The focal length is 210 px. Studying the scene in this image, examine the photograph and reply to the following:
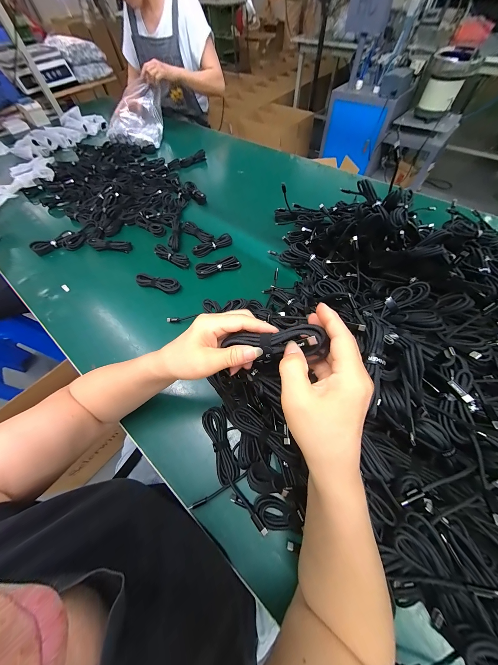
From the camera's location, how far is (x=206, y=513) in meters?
0.300

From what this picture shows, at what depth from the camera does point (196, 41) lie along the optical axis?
0.892 meters

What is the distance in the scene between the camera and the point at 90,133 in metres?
1.002

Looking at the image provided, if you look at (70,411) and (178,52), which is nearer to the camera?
(70,411)

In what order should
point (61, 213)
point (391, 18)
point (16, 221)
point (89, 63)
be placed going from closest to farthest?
point (61, 213), point (16, 221), point (89, 63), point (391, 18)

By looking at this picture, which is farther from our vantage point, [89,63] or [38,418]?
[89,63]

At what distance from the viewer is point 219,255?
1.934 ft

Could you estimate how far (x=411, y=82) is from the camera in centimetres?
150.0

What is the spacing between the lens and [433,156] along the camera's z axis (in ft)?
5.042

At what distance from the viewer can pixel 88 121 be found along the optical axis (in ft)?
3.350

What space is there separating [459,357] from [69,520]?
461 mm

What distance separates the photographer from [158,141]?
0.920m

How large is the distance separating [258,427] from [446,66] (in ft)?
7.694

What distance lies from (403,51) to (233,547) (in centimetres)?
278.3

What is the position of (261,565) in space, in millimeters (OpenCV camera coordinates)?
(16, 297, 266)

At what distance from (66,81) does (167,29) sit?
73.2 cm

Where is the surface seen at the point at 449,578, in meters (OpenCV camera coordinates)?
(0.195, 0.239, 0.204)

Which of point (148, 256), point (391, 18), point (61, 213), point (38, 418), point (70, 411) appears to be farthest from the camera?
point (391, 18)

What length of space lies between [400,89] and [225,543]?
247.9cm

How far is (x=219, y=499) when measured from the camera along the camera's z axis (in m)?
0.308

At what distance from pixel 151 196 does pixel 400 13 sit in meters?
2.299

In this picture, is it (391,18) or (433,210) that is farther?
(391,18)

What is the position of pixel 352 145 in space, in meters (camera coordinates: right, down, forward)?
(0.869, -1.567, 1.758)
